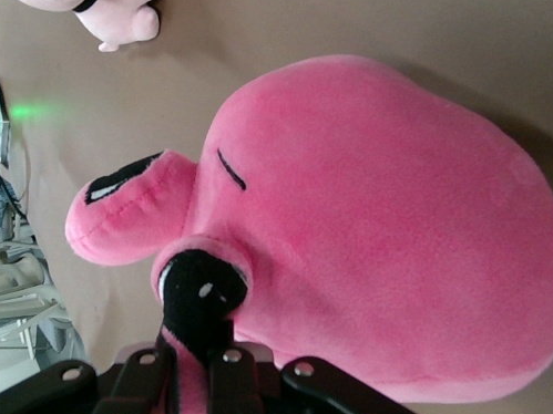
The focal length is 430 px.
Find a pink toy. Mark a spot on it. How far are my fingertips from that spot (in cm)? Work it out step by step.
Where the fingertips would meet: pixel (200, 322), depth ~ 16.4 cm
Pink toy: pixel (372, 231), depth ~ 15.9 cm
Ahead = object depth - fingertip depth = 15.9 - 16.4 = -0.5 cm
Right of the fingertips ~ 6.4 cm
Down from the fingertips ~ -3.6 cm
Straight-line distance = sqrt(ahead**2 + right**2 + down**2) = sqrt((-0.5)**2 + 6.4**2 + (-3.6)**2) = 7.4 cm
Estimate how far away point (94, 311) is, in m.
0.82
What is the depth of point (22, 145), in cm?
103.2
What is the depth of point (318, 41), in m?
0.34
